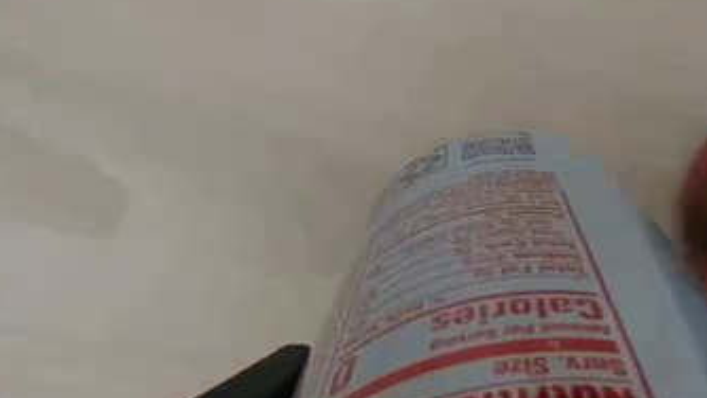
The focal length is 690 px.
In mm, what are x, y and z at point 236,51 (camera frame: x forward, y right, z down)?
(188, -29, -38)

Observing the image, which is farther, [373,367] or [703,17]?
[703,17]

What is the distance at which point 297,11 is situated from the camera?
188mm

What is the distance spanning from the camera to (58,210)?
0.19 meters

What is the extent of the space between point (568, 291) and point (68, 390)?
153 millimetres

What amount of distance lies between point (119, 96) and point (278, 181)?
0.04 m

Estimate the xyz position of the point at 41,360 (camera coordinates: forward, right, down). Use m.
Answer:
(0.186, -0.078, 0.042)

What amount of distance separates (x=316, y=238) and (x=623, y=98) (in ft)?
0.30

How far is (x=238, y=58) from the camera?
18.8 cm

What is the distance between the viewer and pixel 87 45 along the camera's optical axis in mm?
189

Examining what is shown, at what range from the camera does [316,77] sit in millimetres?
187

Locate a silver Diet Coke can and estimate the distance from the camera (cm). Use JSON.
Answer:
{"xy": [511, 375], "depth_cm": 6.1}

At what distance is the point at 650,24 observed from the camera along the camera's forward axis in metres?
0.18

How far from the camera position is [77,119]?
0.617ft

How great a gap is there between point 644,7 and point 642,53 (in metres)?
0.01

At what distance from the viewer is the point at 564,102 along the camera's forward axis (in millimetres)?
184

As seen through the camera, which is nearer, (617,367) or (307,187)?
(617,367)
